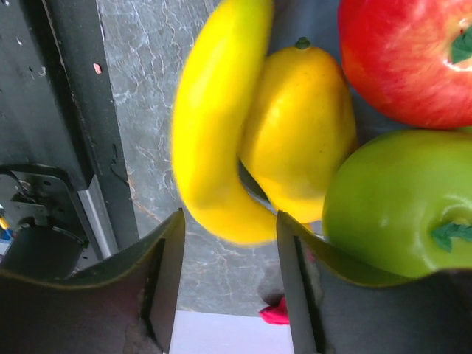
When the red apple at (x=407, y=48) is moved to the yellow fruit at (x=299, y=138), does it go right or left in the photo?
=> left
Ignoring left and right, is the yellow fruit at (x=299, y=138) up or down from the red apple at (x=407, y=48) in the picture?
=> down
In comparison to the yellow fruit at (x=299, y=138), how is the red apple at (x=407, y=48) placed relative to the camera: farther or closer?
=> closer
